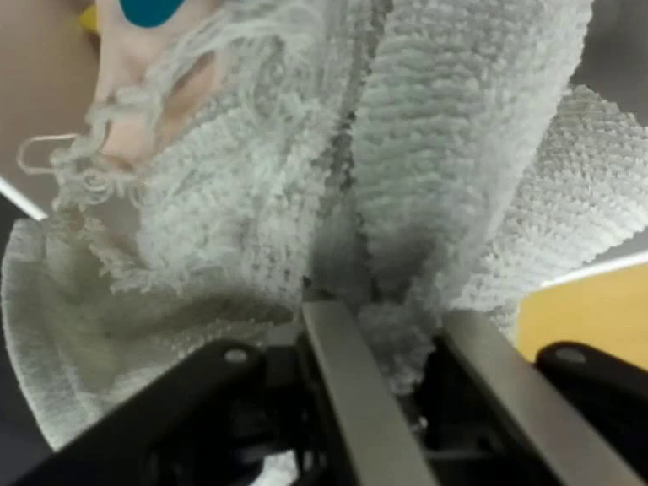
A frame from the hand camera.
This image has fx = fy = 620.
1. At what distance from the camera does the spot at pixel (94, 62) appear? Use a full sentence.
The camera sees the spot at pixel (94, 62) at a depth of 0.343m.
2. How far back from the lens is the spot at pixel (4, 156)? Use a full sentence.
Relative to the camera, the spot at pixel (4, 156) sits at a depth of 0.264m.
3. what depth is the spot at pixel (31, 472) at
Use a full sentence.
The camera depth at the spot at pixel (31, 472) is 0.084m.
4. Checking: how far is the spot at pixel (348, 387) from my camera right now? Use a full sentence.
The z-distance from the camera to the spot at pixel (348, 387) is 0.104m.
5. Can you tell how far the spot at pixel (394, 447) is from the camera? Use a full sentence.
The camera sees the spot at pixel (394, 447) at a depth of 0.089m.
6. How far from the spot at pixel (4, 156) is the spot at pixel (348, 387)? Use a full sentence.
Between the spot at pixel (348, 387) and the spot at pixel (4, 156), the distance is 0.226m.
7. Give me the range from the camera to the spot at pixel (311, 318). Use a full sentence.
The spot at pixel (311, 318) lies at roughly 0.127m from the camera.
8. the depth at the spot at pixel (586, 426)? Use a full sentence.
The distance between the lens and the spot at pixel (586, 426) is 0.099m.
